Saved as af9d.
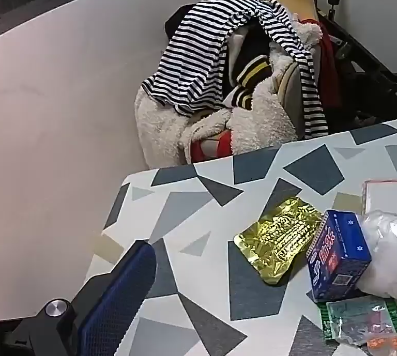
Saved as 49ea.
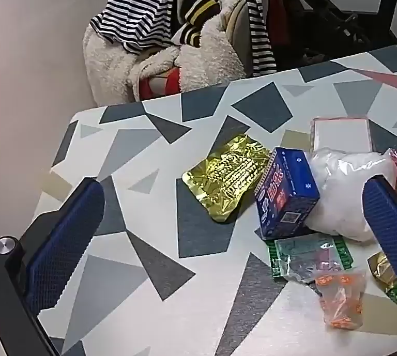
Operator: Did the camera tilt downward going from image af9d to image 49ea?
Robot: Yes.
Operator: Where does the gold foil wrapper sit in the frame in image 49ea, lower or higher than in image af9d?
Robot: Higher.
